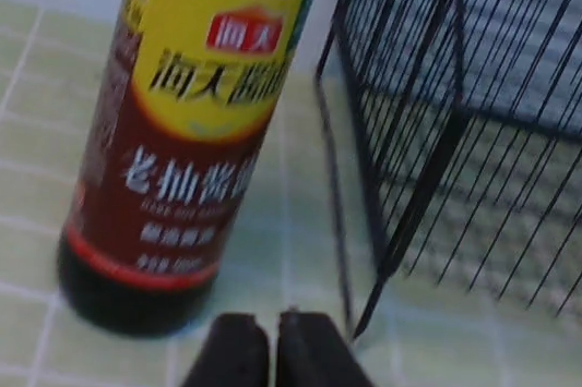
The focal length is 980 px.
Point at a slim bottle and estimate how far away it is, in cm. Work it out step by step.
Pixel: (202, 61)
Opposite edges: (121, 7), (295, 49)
Apparent span = √((295 − 121)² + (49 − 7)²) = 179 px
Real span ≈ 5.8 cm
Depth = focal length × real span / apparent span = 980 × 5.8 / 179 = 31.8 cm
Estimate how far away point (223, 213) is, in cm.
35.4
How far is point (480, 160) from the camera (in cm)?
58.6
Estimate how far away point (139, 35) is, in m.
0.315
